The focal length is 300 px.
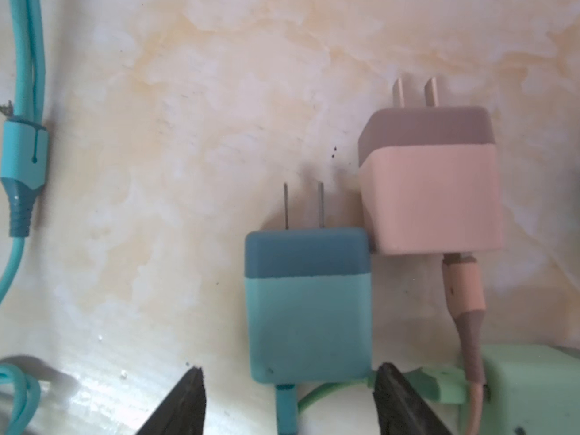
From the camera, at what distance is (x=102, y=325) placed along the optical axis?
0.12 m

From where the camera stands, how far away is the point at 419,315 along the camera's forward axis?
121 mm

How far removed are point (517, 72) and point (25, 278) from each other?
0.22 m

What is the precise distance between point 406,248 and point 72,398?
137 mm

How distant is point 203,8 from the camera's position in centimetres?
12.5

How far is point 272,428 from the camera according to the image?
119mm

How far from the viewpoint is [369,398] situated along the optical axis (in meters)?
0.12

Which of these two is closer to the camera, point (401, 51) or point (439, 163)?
point (439, 163)

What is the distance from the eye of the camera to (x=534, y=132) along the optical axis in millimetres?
125

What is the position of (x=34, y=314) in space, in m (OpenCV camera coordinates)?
(-0.102, 0.036, 0.119)

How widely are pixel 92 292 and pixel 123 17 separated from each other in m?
0.11

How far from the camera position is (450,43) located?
0.13 m

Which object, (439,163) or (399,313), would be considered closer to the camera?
(439,163)

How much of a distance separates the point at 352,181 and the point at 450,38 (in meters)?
0.07

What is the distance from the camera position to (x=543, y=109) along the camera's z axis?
0.12 meters

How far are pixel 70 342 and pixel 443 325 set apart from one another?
0.15 m

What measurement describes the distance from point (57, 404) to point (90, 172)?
0.09 metres

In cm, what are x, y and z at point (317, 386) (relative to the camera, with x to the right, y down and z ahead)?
(1.1, 6.2, 11.9)

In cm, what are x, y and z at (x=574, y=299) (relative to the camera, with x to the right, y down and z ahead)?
(11.6, 3.1, 12.2)

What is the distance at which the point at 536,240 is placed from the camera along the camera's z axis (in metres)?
0.12

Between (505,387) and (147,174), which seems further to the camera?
(147,174)
